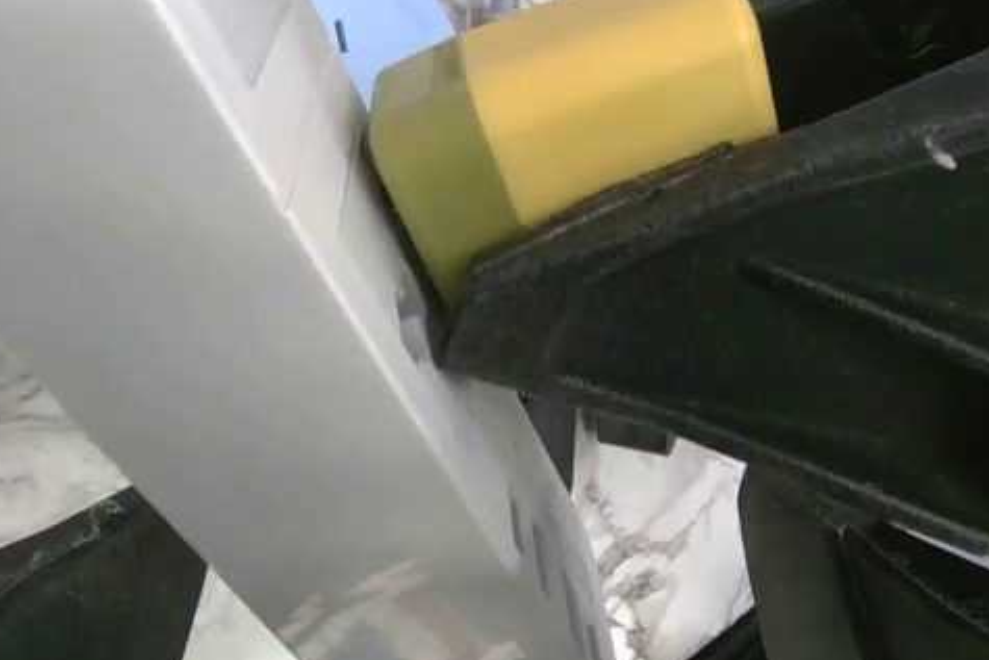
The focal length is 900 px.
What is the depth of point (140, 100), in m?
0.070
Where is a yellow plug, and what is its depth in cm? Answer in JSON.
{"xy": [592, 88], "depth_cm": 9.7}
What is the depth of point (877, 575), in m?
0.097
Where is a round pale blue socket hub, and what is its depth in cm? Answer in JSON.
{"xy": [384, 15], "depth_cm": 23.2}
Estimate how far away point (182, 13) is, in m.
0.069
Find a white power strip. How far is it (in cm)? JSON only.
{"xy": [46, 55], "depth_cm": 6.7}
